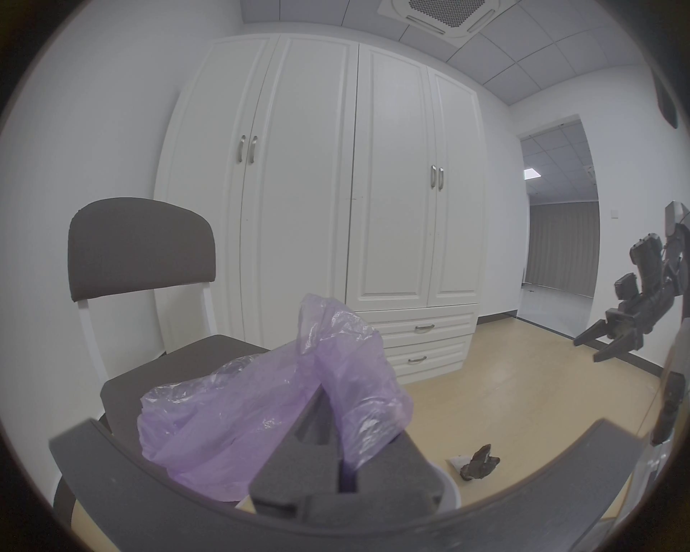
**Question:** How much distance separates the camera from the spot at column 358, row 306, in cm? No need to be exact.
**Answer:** 75 cm

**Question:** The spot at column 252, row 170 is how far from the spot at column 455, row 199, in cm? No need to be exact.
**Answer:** 89 cm

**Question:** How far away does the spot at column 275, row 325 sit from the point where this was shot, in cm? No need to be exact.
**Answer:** 69 cm

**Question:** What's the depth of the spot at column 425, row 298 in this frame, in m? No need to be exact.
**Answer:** 0.82 m

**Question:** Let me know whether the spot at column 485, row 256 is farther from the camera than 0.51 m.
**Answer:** yep

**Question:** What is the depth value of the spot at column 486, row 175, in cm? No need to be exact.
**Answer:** 80 cm

